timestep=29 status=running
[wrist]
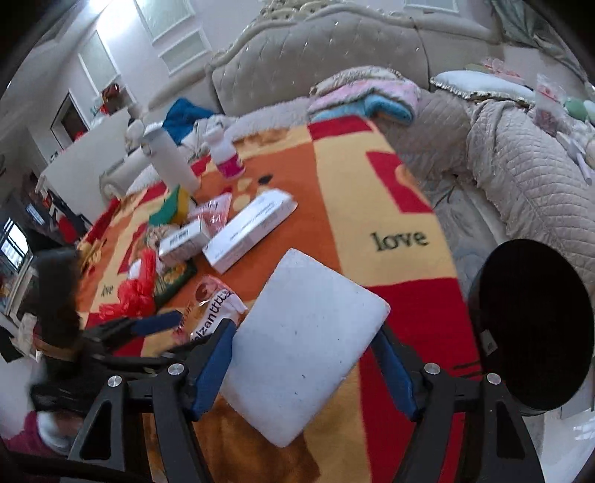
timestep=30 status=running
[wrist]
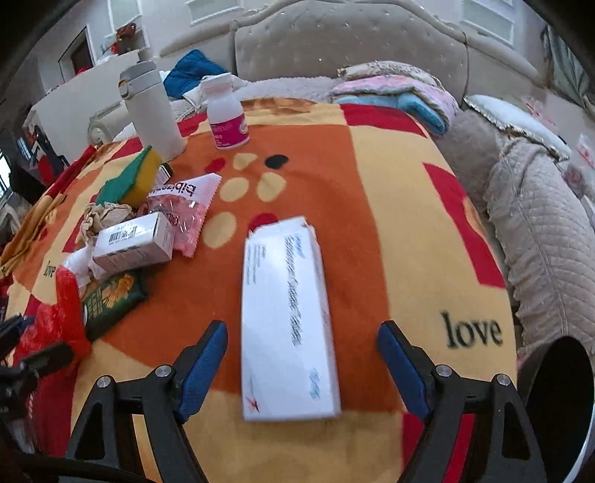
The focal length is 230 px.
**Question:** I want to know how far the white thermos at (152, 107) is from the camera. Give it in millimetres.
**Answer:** about 213 mm

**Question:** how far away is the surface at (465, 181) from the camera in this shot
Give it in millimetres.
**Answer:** about 769 mm

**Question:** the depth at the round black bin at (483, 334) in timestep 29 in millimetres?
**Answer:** about 142 mm

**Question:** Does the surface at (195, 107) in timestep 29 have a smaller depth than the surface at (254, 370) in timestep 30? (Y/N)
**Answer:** N

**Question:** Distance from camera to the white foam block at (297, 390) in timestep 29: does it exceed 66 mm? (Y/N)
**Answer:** Y

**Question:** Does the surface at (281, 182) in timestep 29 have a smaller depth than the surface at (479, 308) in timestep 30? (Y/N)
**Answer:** N

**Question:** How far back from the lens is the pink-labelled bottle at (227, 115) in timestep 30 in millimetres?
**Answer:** about 236 mm

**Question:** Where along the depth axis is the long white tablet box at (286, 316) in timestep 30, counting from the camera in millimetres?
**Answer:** about 111 mm

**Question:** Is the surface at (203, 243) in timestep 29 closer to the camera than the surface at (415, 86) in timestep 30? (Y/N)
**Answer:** Y

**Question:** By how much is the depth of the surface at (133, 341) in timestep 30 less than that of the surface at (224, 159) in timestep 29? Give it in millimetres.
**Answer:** 245 mm

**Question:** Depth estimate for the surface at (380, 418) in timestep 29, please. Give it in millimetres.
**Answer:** about 122 mm

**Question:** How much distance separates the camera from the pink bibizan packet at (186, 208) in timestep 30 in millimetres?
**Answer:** about 166 mm

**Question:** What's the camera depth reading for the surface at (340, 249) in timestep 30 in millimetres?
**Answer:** about 155 mm

